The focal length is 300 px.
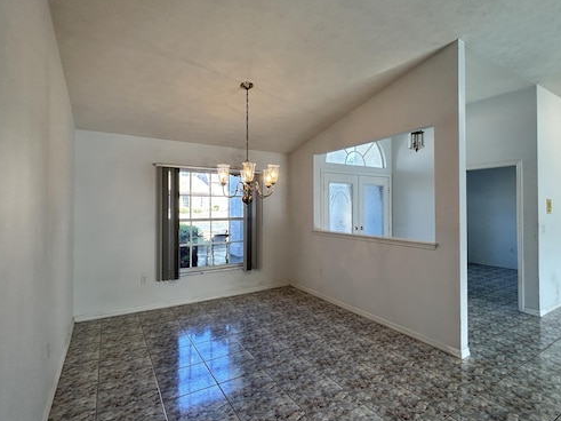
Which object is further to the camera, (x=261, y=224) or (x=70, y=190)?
(x=261, y=224)

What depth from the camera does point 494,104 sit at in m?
4.10

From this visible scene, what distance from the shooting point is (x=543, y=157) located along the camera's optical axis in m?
3.75

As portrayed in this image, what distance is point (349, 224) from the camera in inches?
234

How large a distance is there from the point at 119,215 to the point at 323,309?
3.14m

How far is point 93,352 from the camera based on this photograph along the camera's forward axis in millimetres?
3175

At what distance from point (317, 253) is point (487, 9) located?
366cm

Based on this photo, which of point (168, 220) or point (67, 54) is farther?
point (168, 220)

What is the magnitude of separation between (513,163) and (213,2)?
417cm

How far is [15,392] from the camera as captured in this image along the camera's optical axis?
1506mm

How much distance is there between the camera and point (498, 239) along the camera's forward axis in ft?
22.5

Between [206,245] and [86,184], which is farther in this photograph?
[206,245]

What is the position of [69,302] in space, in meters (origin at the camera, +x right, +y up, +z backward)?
(-2.38, -1.04, -3.57)

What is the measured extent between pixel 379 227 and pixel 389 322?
127 inches

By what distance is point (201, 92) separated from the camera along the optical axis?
3.40m

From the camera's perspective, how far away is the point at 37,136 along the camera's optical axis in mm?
1905

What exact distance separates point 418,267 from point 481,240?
531cm

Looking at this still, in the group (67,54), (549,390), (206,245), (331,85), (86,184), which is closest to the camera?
(549,390)

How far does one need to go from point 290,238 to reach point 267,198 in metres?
0.89

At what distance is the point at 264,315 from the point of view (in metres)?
4.11

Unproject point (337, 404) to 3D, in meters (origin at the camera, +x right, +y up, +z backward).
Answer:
(0.43, -1.44, -2.23)

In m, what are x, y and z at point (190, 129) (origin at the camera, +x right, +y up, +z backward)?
(-1.26, 1.14, -4.29)

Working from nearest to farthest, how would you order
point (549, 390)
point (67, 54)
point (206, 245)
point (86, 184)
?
point (549, 390) < point (67, 54) < point (86, 184) < point (206, 245)
